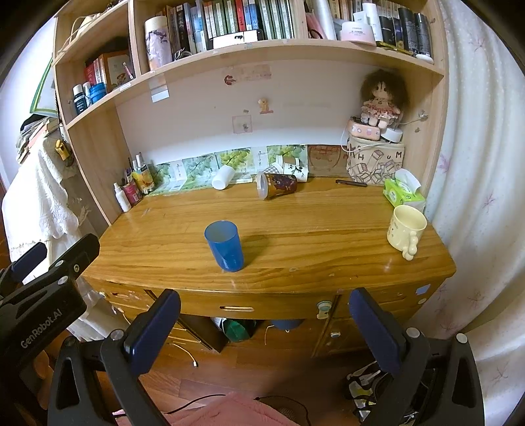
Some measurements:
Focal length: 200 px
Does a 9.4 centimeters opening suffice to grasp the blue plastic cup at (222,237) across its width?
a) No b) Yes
b)

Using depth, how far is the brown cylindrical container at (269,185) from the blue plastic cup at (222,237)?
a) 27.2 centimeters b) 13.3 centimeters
a)

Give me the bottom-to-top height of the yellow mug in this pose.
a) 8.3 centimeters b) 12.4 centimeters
a)

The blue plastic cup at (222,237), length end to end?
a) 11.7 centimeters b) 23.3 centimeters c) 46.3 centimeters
a)

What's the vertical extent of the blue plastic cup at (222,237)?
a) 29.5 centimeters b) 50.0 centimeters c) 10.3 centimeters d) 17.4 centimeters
c)

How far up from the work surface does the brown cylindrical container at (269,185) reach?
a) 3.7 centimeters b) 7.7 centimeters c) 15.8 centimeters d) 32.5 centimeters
b)

